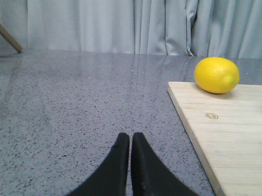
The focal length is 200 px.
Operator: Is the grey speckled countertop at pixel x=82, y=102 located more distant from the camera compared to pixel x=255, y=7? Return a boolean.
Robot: False
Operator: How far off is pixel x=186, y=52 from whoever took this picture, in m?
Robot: Around 0.720 m.
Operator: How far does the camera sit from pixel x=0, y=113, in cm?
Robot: Around 30.7 cm.
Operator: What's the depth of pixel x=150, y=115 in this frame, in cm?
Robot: Around 32.2 cm.
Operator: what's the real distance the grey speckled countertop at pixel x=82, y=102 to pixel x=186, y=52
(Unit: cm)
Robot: Around 48.9 cm.
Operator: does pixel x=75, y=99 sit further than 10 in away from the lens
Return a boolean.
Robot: True
